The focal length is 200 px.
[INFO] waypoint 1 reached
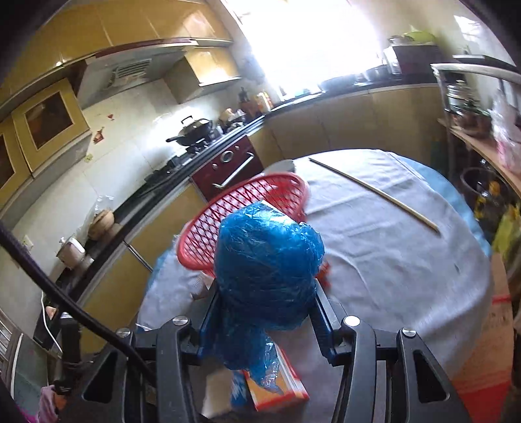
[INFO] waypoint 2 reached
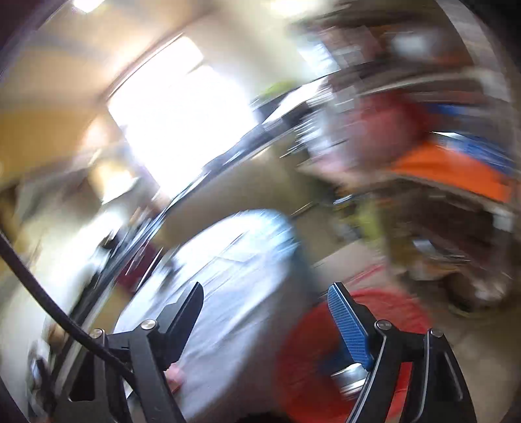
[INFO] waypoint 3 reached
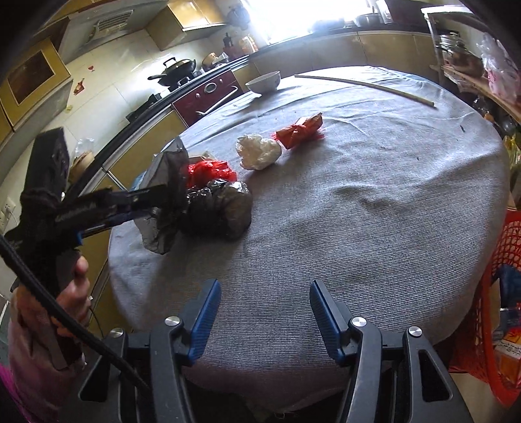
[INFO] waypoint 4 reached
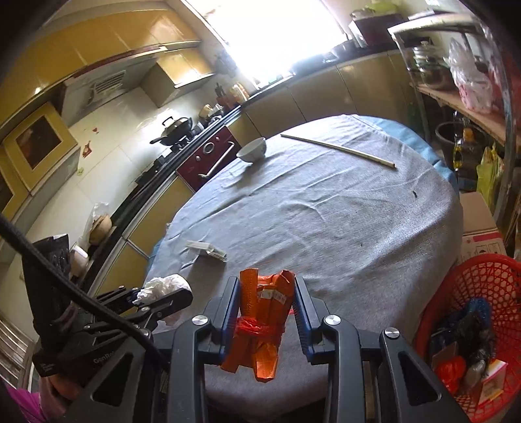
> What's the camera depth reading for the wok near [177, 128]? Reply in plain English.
The camera sees the wok near [177, 128] at a depth of 1.270 meters.
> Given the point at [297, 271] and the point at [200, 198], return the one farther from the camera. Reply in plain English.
In terms of distance to the camera, between the point at [297, 271] and the point at [200, 198] the larger belongs to the point at [200, 198].
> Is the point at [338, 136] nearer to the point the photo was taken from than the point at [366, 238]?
nope
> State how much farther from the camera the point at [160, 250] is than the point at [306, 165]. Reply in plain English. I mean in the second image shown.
Seen from the camera, the point at [160, 250] lies further off than the point at [306, 165] by about 0.551 meters.
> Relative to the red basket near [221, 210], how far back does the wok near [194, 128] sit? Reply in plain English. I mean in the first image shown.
Seen from the camera, the wok near [194, 128] lies further off than the red basket near [221, 210] by about 0.817 meters.
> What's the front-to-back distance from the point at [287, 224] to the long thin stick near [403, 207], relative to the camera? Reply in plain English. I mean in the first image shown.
With the point at [287, 224] set to zero depth, the long thin stick near [403, 207] sits at 0.231 meters.
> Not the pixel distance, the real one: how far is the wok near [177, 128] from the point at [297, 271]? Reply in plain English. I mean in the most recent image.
The straight-line distance between the wok near [177, 128] and the point at [297, 271] is 1.374 meters.
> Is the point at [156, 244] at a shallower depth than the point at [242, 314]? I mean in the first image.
nope
